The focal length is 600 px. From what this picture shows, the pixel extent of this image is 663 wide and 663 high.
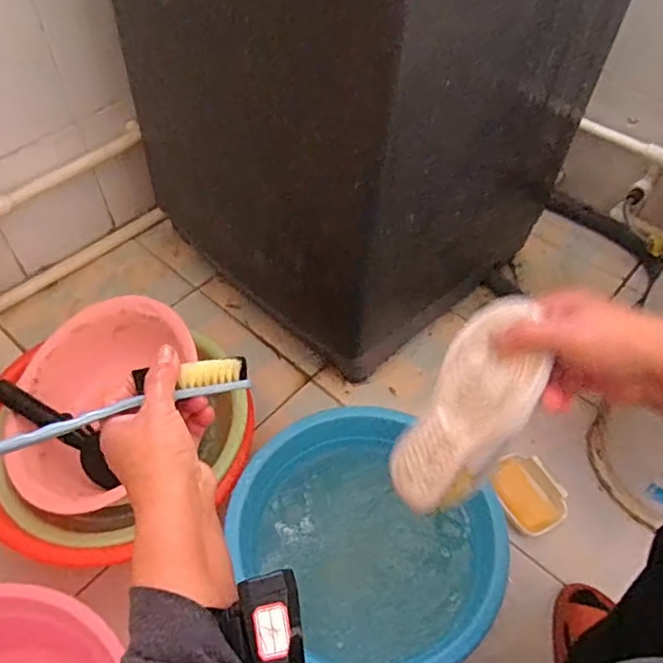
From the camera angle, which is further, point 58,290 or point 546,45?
point 58,290

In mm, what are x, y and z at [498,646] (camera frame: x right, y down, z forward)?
(225, 423, 802)

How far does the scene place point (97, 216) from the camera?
1.189 meters

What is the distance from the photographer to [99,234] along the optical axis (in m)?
1.216

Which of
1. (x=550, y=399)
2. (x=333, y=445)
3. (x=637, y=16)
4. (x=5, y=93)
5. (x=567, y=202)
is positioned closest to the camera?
(x=550, y=399)

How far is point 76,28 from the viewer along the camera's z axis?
0.946 metres

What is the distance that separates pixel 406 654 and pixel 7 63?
0.997 meters

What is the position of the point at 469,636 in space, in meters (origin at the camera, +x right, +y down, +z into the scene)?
(0.154, 0.340, 0.666)

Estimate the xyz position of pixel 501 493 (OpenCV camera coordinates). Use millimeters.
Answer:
(265, 253, 931)

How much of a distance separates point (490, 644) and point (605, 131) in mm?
954

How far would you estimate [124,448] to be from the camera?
1.337ft

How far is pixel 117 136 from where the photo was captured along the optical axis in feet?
3.603

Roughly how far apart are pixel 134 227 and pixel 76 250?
0.410 ft

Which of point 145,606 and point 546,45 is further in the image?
point 546,45

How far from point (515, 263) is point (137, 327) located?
2.534ft

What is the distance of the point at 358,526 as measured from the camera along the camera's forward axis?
788mm

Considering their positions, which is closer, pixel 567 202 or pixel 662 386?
pixel 662 386

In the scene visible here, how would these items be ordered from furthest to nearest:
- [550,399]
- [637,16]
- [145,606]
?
[637,16]
[550,399]
[145,606]

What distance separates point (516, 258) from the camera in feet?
4.047

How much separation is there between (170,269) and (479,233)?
1.959ft

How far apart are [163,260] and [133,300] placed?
358 mm

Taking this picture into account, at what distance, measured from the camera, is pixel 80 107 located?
1026 mm

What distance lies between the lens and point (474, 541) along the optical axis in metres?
0.771
